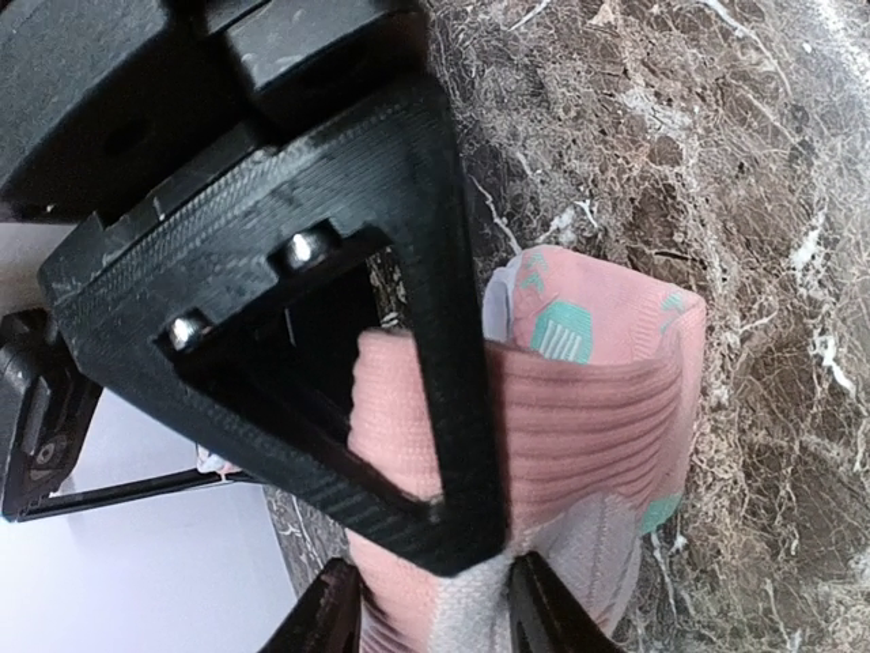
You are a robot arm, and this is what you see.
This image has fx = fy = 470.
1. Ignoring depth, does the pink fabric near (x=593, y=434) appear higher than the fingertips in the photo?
Yes
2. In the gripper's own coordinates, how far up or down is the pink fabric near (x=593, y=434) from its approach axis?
Up: 2.9 cm
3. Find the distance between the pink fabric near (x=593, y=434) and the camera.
9.2 cm
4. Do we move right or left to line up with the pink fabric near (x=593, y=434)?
Right
